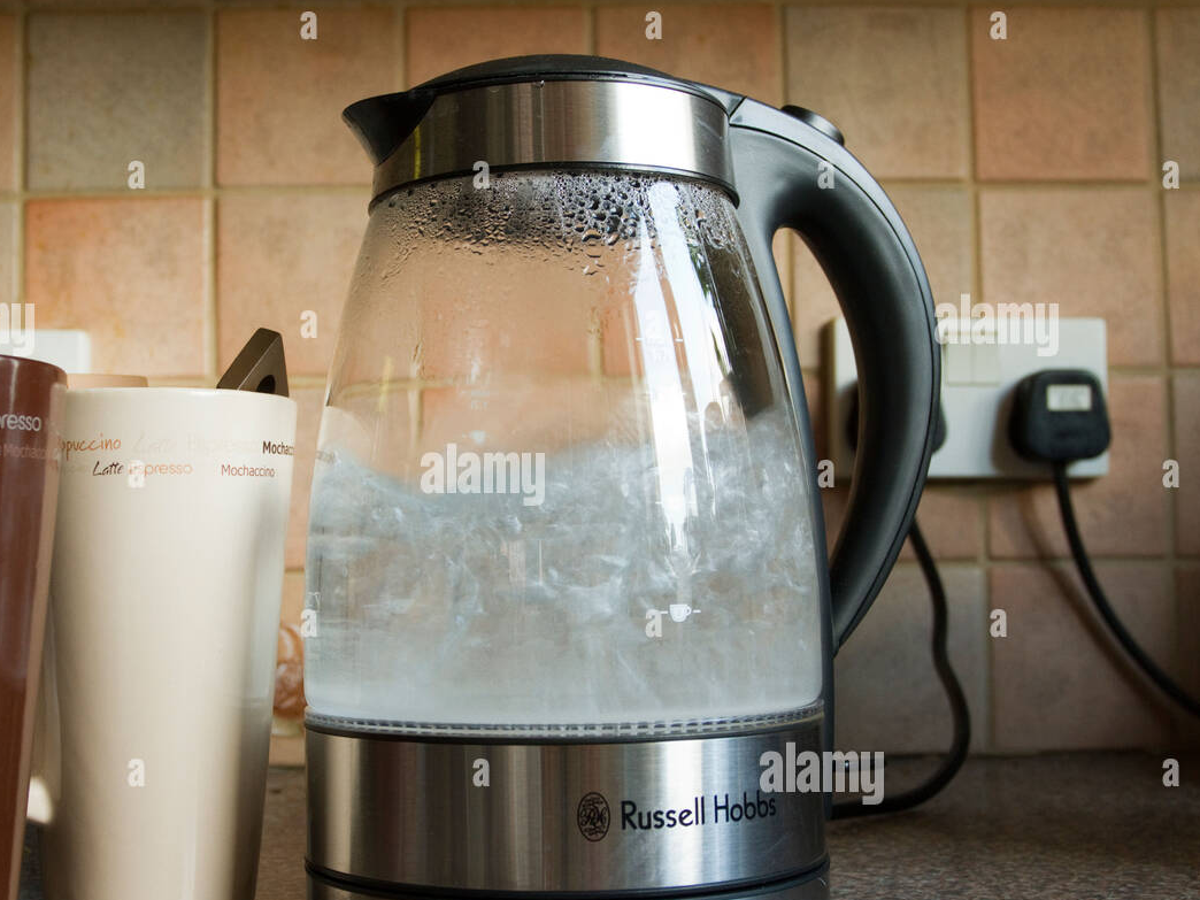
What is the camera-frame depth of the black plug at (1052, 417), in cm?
79.2
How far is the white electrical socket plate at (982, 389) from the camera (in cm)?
79.8
